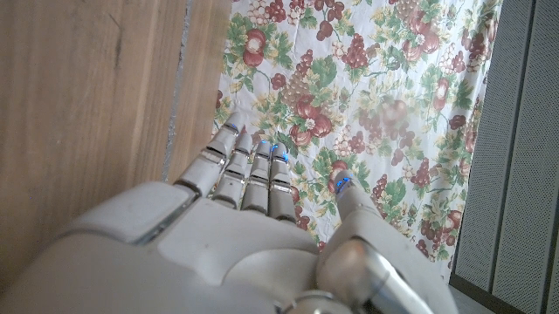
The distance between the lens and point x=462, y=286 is 48 in.
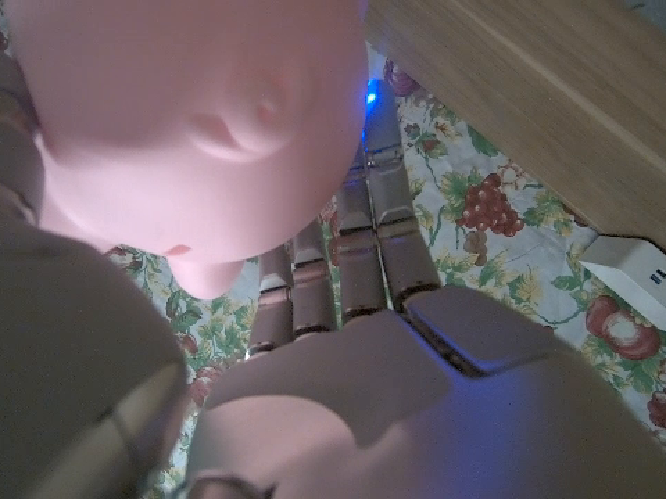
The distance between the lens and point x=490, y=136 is 19 in.
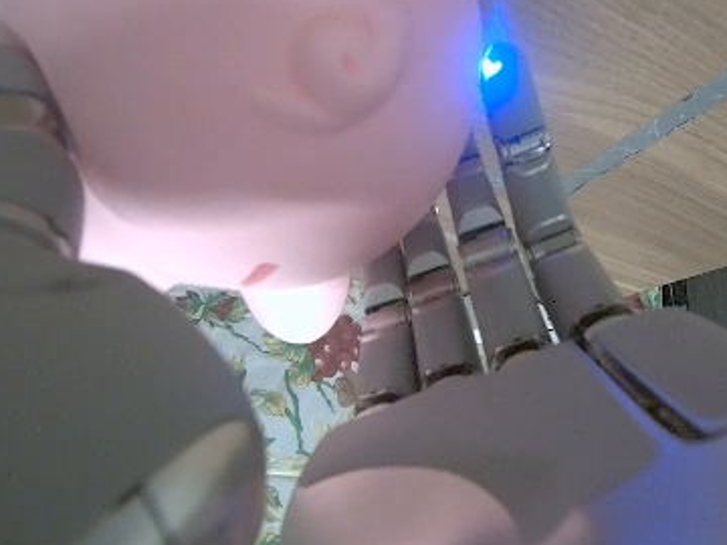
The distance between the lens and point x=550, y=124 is 9 in.
